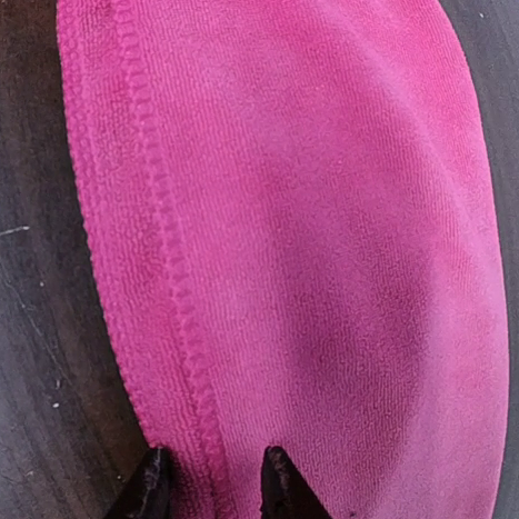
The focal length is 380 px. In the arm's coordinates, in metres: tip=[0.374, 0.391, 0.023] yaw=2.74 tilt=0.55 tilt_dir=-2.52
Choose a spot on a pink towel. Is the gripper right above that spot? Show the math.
Pink towel: pixel (286, 189)
Spot straight below the gripper: (217, 463)
Error right in the image: about 0.021 m
Error up in the image: about 0.074 m
Image right, in the arm's axes = (cos(yaw), sin(yaw)) = (cos(2.74), sin(2.74)) = (-0.920, 0.391)
Image up, in the arm's axes = (-sin(yaw), cos(yaw)) = (-0.391, -0.920)
Move = error right * image right + error up * image up = 0.021 * (-0.920, 0.391) + 0.074 * (-0.391, -0.920) = (-0.048, -0.060) m
Target = tip + move = (0.374, 0.391) + (-0.048, -0.060) = (0.326, 0.331) m
Distance to move = sqrt((-0.048)^2 + (-0.060)^2) = 0.077 m
Lined up (within 0.02 m)? 0.077 >= 0.02, so no
